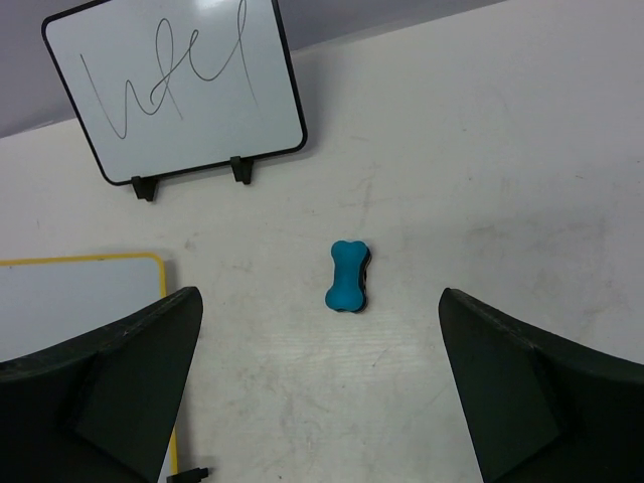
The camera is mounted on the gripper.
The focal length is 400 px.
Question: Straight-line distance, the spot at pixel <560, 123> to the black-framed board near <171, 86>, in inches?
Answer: about 17.0 in

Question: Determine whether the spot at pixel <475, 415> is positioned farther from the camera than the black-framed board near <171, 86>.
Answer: nope

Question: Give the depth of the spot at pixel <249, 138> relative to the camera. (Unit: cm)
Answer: about 47.3 cm

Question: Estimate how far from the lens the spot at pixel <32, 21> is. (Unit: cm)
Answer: about 51.7 cm

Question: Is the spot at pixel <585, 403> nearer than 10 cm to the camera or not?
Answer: yep

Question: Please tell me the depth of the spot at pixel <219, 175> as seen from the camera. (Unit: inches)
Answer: about 20.6 in

